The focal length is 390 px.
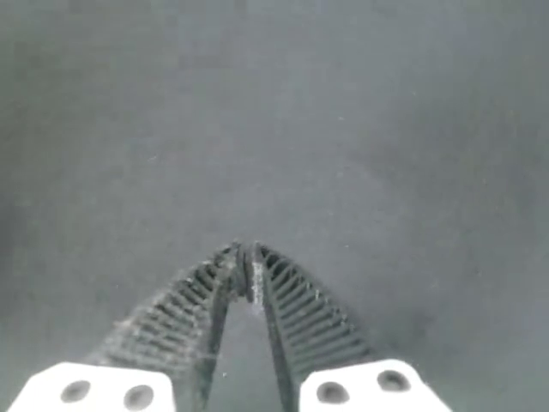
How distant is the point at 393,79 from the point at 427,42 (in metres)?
0.029

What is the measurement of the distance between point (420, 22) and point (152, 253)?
0.217 meters

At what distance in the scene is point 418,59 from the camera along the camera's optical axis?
0.783 feet

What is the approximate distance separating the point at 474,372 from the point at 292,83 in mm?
240

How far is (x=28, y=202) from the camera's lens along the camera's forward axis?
0.777ft

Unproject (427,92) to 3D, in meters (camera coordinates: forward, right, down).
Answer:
(0.243, 0.098, -0.067)

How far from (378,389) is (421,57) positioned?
0.217 m

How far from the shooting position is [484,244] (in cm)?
26.3

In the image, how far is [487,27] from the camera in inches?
9.39

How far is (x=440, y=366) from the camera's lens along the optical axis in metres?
0.278

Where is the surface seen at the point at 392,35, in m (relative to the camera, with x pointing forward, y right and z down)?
(0.235, 0.074, -0.099)

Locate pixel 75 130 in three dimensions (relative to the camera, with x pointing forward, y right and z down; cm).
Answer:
(23.0, -11.4, -4.1)

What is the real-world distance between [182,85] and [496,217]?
0.219 meters

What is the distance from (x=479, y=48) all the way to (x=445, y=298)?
6.42 inches

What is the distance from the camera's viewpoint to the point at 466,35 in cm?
23.8

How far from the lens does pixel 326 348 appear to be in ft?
0.291

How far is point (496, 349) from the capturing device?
27.8 cm

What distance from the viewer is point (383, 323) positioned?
0.269 m
